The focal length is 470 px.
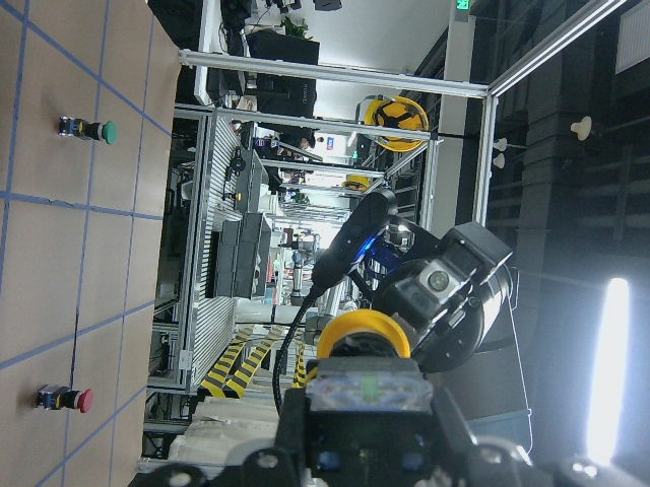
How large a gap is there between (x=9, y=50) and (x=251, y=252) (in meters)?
1.65

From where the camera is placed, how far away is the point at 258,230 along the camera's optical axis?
2.26m

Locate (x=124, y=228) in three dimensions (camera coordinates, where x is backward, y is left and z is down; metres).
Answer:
(-1.076, 0.464, -0.038)

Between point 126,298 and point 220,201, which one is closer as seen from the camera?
point 126,298

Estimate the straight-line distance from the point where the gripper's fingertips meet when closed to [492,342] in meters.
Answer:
0.29

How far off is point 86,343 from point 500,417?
32.48 inches

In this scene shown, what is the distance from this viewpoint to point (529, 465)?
0.11m

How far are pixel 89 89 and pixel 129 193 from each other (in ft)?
0.94

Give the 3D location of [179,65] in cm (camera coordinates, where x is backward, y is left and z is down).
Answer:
(-137.1, 43.3, -52.5)

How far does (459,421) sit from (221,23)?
2.56 m

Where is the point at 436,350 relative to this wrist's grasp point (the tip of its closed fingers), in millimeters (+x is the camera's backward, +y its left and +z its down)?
(-152, -59, 12)

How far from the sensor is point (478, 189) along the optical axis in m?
1.53

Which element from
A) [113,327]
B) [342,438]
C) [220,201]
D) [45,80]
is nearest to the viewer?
[342,438]

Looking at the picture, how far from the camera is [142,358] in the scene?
1305 mm

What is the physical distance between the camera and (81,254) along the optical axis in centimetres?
88.0

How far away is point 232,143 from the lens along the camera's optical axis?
244.0 cm

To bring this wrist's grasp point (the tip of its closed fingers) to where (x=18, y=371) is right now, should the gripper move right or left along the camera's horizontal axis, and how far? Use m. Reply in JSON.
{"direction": "left", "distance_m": 0.480}

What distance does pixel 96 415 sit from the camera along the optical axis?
3.350ft

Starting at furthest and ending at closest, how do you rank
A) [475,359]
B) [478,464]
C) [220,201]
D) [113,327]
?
1. [220,201]
2. [113,327]
3. [475,359]
4. [478,464]

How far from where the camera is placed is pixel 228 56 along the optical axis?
1.35 meters

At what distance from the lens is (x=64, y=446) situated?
0.88m

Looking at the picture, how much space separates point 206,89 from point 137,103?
3.711 ft

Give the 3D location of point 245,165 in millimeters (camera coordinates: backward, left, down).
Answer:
(-2642, 463, -447)

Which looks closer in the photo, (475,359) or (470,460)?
(470,460)

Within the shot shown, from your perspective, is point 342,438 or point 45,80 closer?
point 342,438

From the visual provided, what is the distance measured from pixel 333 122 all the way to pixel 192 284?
89.2 cm

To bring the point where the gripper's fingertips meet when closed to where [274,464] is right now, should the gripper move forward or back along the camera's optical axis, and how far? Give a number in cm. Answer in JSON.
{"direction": "back", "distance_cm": 5.1}
